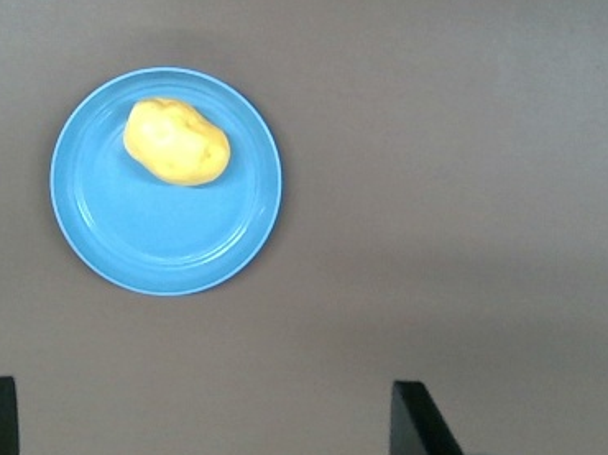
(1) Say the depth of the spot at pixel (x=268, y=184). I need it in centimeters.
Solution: 55.9
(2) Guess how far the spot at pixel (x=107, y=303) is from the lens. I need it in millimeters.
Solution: 576
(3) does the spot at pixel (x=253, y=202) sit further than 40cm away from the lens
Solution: yes
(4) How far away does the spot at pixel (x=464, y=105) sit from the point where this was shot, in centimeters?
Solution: 58.1
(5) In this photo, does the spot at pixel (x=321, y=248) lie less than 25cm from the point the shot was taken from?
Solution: no
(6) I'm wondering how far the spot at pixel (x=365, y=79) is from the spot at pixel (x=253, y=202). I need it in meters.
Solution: 0.149
